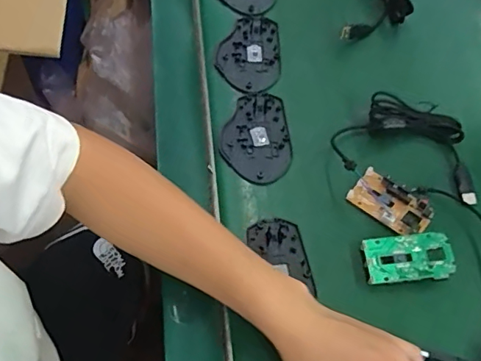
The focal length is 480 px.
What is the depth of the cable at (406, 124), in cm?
51.3
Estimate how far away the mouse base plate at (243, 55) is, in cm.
56.3
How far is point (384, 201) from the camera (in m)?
0.481
